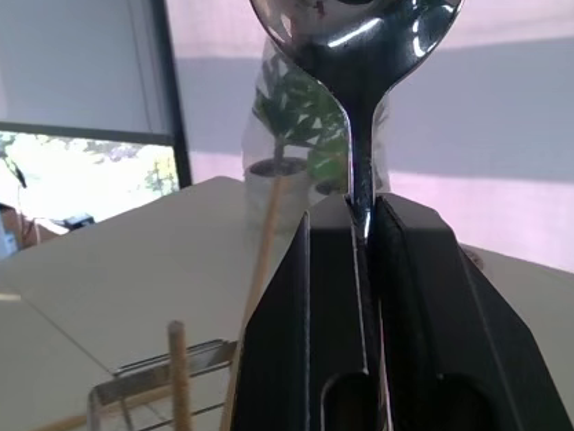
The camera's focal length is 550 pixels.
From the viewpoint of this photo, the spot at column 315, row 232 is 8.0 cm away.
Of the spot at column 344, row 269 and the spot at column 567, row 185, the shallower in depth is the spot at column 344, row 269.
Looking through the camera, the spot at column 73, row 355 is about 51.1 cm away.
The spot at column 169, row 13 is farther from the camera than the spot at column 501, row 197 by 30.1 cm.
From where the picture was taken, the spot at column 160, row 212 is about 82.6 cm away.
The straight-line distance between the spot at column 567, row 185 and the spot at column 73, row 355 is 62.6 cm.
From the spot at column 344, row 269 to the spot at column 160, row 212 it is 77.9 cm.
